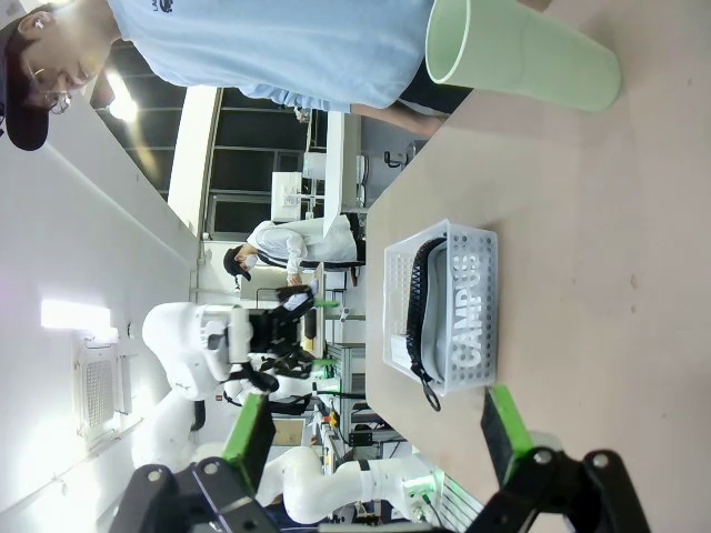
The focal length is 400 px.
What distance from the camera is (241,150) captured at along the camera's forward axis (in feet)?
19.115

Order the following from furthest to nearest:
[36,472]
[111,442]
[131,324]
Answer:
[131,324]
[111,442]
[36,472]

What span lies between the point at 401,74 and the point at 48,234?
2.532m

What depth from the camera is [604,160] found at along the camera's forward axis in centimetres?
29.4

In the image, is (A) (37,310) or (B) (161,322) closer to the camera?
(B) (161,322)

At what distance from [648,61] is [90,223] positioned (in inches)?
131.02

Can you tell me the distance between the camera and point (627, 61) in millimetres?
248

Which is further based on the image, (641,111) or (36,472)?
(36,472)

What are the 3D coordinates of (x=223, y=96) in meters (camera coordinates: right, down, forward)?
(-2.139, -2.892, 5.798)

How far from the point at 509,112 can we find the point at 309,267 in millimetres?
2135

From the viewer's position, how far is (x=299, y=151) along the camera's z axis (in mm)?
5931

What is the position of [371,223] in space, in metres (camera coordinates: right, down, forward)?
(0.047, -0.152, 1.190)

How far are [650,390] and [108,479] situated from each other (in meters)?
3.636

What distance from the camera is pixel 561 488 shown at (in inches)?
3.76

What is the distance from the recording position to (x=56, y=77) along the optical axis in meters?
0.469

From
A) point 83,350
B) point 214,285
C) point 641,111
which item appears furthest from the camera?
point 214,285

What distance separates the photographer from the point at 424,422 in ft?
2.304

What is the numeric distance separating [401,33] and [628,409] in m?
0.597

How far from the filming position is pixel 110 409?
2.837 m

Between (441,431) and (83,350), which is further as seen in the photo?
(83,350)

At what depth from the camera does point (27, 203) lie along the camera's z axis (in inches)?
70.91

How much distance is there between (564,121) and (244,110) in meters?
6.324

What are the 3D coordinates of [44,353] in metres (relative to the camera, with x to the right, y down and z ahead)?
(-2.004, 0.511, 1.990)
